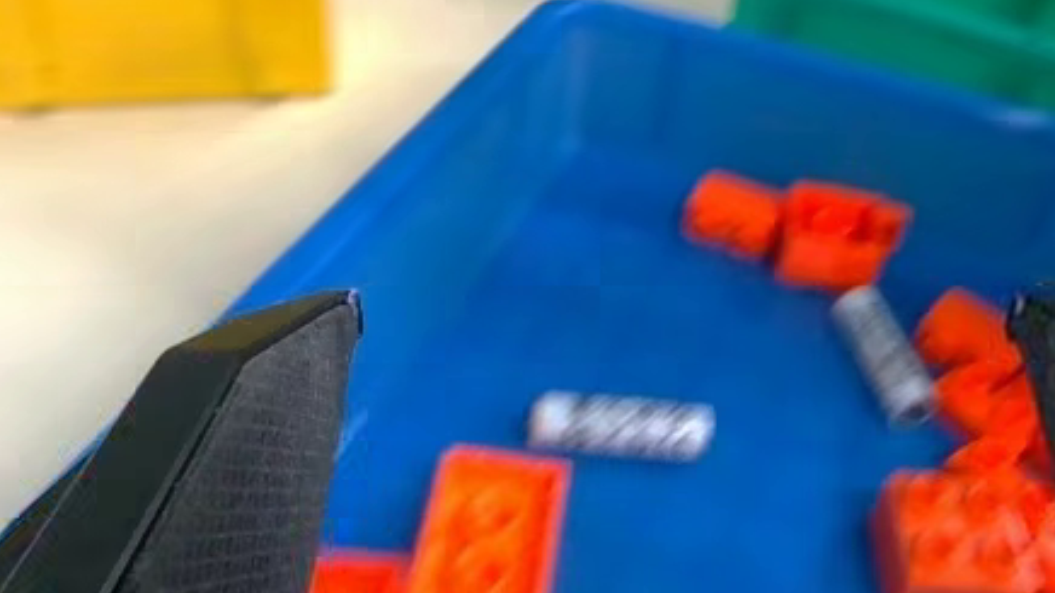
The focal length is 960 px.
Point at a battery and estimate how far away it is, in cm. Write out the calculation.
Pixel: (613, 427)
Edge pixels: (528, 419), (712, 433)
Size in the image = √((712 - 528)² + (433 - 419)²) = 185 px
Actual size ≈ 4.8 cm
Depth = focal length × actual size / size in the image = 960 × 4.8 / 185 = 24.9 cm
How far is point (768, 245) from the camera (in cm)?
32.3
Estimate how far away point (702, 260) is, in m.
0.321
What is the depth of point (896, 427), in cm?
27.3
